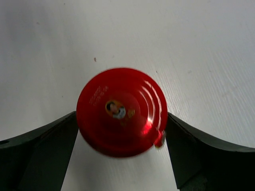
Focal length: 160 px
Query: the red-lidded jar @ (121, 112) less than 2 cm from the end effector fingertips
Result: no
